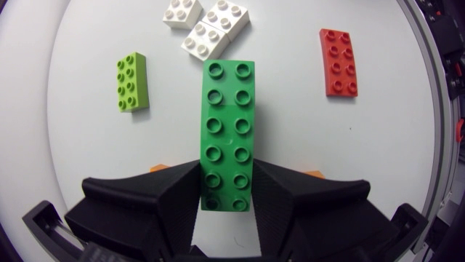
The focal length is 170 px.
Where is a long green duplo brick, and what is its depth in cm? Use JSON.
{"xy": [228, 86], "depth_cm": 9.5}
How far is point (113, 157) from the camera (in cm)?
18.8
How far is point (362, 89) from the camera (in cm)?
11.6
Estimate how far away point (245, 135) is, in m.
0.092
